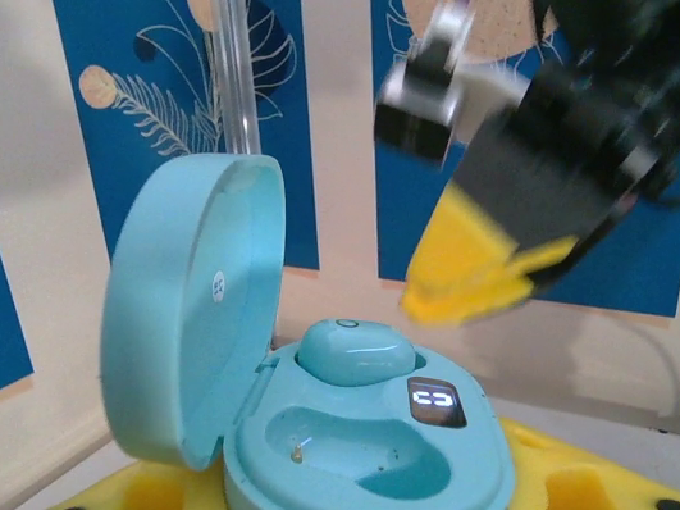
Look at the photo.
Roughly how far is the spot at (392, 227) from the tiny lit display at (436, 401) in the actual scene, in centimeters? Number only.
70.6
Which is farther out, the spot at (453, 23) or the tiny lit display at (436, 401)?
spot at (453, 23)
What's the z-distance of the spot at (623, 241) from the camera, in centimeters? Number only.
62.2
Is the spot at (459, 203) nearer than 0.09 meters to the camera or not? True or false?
False
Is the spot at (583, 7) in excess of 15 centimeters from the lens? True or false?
True
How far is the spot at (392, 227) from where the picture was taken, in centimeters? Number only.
77.7
